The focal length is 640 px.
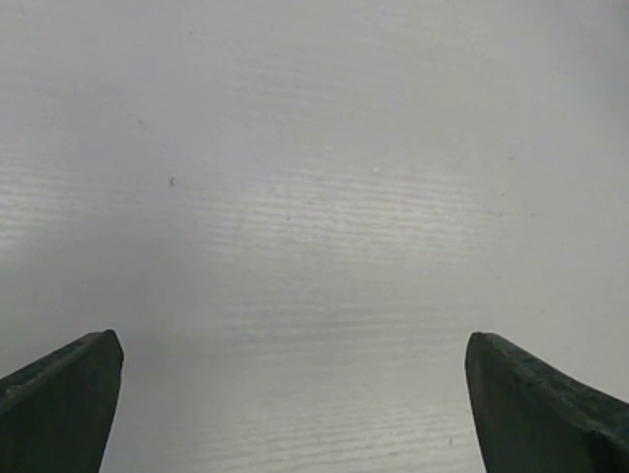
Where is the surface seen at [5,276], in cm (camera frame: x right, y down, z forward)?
(-10.0, 1.3, 20.4)

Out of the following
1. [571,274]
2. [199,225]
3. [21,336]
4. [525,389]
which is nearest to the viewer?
[525,389]

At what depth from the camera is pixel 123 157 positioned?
0.720 feet

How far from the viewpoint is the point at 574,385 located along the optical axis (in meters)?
0.105

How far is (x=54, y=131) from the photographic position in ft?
0.694

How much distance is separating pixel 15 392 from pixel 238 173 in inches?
5.61

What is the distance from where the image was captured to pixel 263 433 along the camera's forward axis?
0.773 feet

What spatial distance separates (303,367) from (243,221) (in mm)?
60

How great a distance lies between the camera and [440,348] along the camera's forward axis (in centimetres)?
26.5

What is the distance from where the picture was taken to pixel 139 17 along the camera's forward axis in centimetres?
22.3

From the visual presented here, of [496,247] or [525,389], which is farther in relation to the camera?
[496,247]

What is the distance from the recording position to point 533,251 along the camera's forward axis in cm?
28.5

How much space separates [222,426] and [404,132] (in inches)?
5.33

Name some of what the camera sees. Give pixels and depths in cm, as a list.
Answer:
- table (281, 119): 24.1 cm

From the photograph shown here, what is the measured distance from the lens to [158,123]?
224 mm

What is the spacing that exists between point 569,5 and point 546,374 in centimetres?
23.7

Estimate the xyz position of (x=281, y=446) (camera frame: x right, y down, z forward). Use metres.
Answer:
(-0.013, 0.080, 0.238)

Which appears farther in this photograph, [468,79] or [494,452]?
[468,79]
